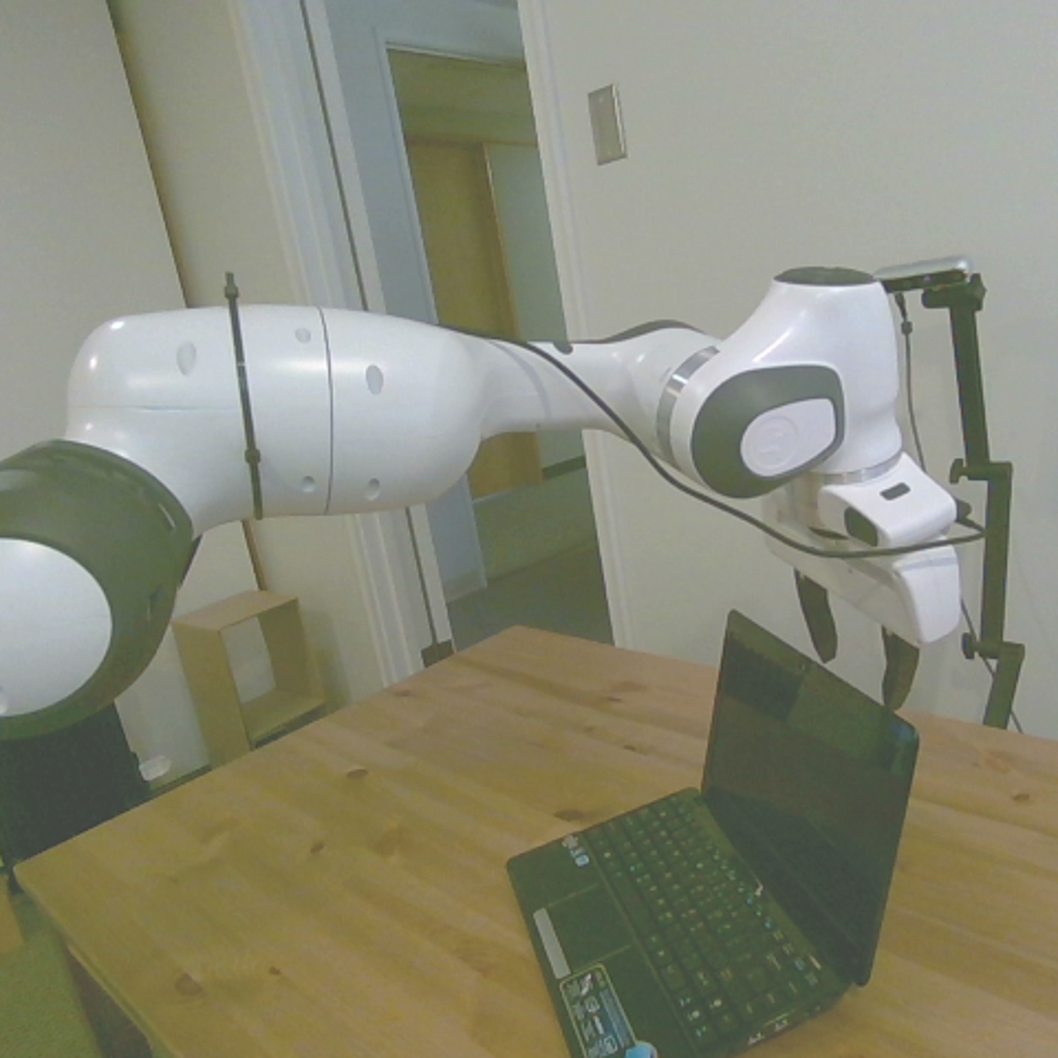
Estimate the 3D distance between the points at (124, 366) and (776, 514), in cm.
49.1
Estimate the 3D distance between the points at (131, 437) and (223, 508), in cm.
5.1
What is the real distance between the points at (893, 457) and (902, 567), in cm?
8.0
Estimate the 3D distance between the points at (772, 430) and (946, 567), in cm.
16.6
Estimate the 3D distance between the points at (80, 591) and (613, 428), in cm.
37.4
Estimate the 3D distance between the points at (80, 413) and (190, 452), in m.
0.049
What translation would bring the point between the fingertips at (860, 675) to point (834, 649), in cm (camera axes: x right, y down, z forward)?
-1.6, -1.8, 3.2
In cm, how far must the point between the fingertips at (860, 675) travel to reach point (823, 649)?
4.2
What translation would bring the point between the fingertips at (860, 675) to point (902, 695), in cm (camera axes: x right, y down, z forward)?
2.3, 0.9, -4.3
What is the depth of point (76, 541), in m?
0.332
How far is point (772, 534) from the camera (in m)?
0.753
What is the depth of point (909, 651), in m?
0.672
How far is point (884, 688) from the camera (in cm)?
69.7
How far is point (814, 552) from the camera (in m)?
0.701
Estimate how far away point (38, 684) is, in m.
0.326
